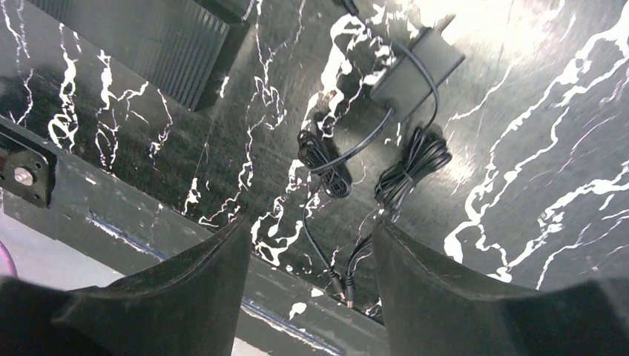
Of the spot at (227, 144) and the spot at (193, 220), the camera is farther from the spot at (193, 220).
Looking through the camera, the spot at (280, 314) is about 33 centimeters away.
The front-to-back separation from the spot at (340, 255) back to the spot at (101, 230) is 5 centimeters.
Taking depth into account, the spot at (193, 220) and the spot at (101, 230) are 12 centimeters apart.
